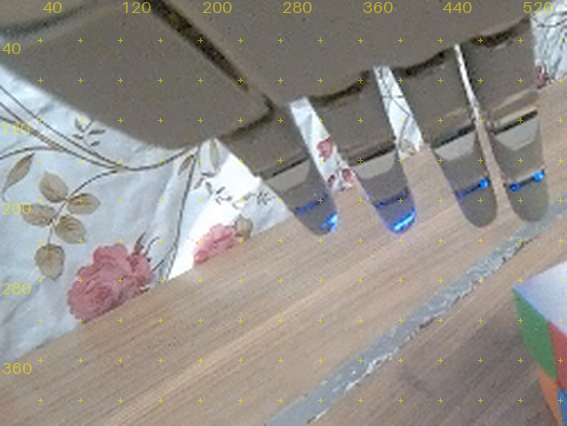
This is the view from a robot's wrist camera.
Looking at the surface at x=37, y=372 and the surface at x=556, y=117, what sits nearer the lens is the surface at x=37, y=372.
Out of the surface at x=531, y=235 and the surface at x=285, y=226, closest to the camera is the surface at x=531, y=235.
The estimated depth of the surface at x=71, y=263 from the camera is 0.44 meters.
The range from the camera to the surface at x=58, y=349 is 0.43 meters.
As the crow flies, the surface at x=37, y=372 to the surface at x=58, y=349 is 0.02 meters.
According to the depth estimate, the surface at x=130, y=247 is 0.46 meters from the camera.
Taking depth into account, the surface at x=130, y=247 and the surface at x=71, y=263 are 0.04 meters apart.
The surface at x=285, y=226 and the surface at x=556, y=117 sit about 0.30 meters from each other.
